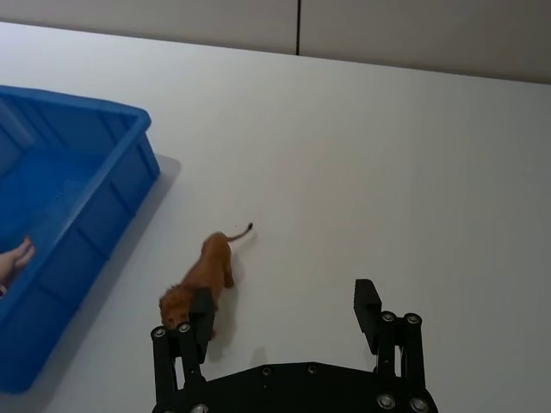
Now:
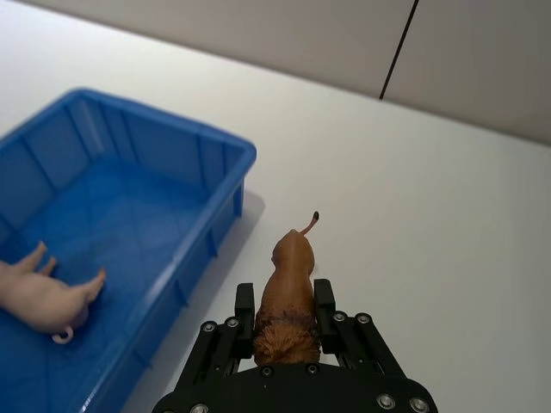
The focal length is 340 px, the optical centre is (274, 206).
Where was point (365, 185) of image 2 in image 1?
[275, 136]
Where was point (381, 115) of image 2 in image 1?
[295, 70]
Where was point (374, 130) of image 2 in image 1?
[287, 85]
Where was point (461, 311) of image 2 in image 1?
[354, 231]
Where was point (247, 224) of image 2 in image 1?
[164, 185]
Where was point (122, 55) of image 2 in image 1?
[49, 52]
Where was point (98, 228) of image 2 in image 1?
[31, 208]
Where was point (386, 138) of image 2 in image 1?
[299, 90]
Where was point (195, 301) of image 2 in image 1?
[116, 255]
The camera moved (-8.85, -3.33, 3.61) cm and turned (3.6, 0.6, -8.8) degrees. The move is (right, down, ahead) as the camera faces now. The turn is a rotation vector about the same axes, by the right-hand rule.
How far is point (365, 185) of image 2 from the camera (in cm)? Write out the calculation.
In image 1: (275, 136)
Lens distortion: small
With the camera's turn undone = (275, 136) rotated by (-3.6, -0.6, 8.8) degrees = (280, 159)
Disparity in x = 280 − 365 = -85 px
Pixels from centre = 280 − 274 = 6 px
Depth = (focal length × move right − pixels from centre × move ahead) / disparity = (340 × (-8.85) − 6 × 3.61) / (-85) = (-3009 − 21.66) / (-85) = -3030.66 / (-85) = 35.7 cm
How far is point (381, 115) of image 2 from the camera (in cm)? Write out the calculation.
In image 1: (295, 70)
Lens distortion: small
With the camera's turn undone = (295, 70) rotated by (-3.6, -0.6, 8.8) degrees = (309, 99)
Disparity in x = 309 − 381 = -72 px
Pixels from centre = 309 − 274 = 35 px
Depth = (focal length × move right − pixels from centre × move ahead) / disparity = (340 × (-8.85) − 35 × 3.61) / (-72) = (-3009 − 126.35) / (-72) = -3135.35 / (-72) = 43.5 cm
